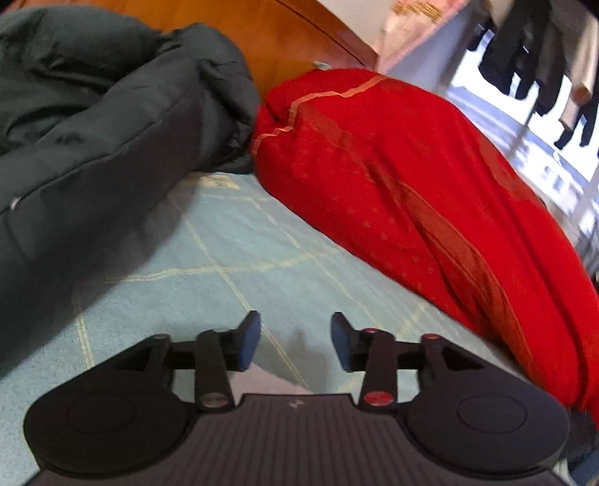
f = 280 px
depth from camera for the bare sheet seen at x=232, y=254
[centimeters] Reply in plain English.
The camera is separated from the bare sheet seen at x=232, y=254 by 31.0 centimeters.
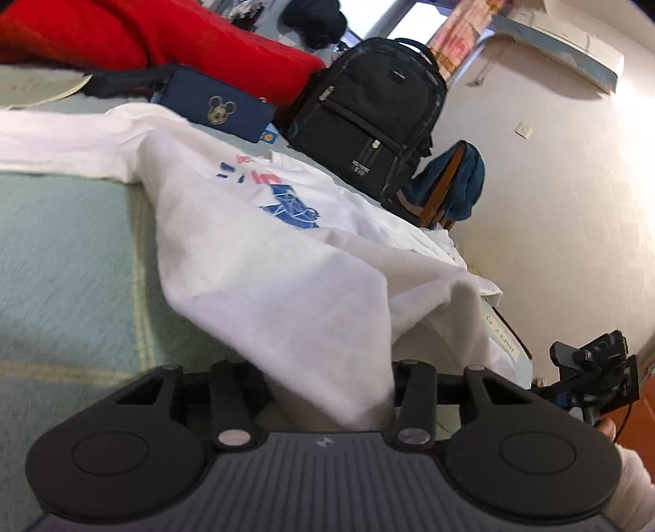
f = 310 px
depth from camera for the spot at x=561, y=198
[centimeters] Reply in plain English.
The camera is separated from the spot at x=561, y=198 by 122.3 centimeters.
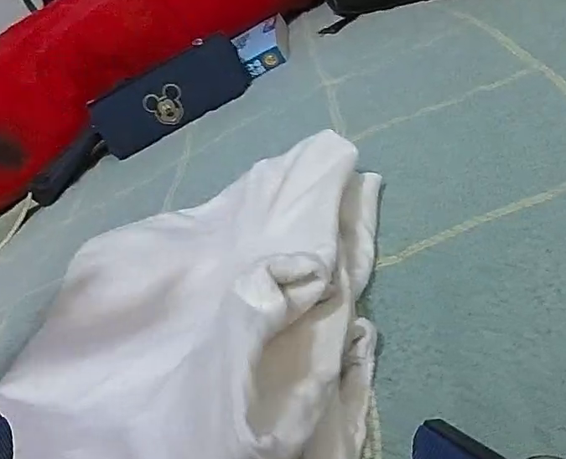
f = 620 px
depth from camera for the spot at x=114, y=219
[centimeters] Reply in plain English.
The camera is separated from the spot at x=114, y=219 by 56.4 centimeters.
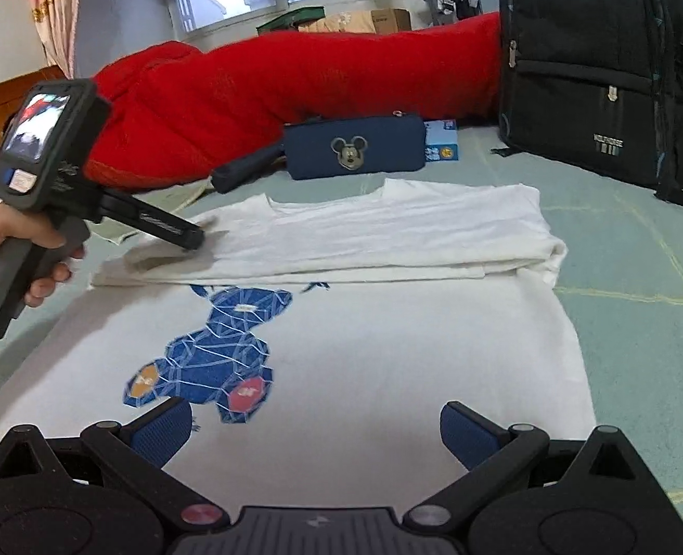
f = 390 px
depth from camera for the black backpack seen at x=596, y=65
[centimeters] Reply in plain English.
The camera is separated from the black backpack seen at x=596, y=65 by 38.5 centimeters.
